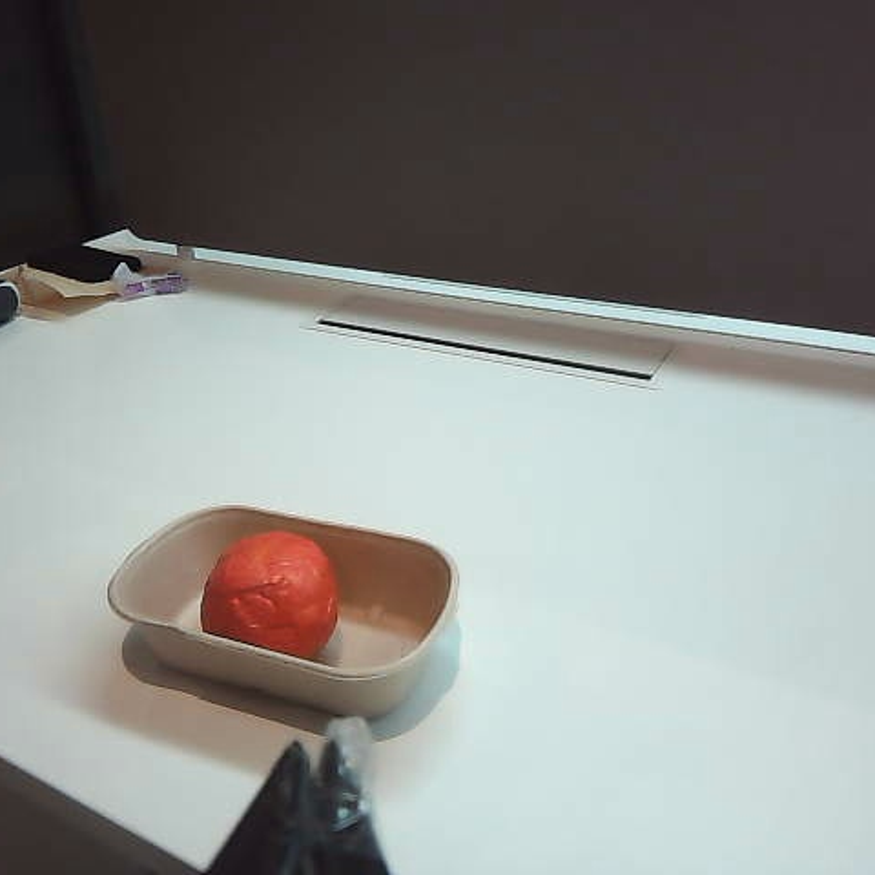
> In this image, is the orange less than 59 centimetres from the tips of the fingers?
Yes.
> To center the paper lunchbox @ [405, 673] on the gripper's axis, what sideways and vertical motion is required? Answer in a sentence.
Move 0.9 centimetres to the right and 22.4 centimetres down.
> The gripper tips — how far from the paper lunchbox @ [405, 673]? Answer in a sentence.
I'd put it at 31.2 centimetres.
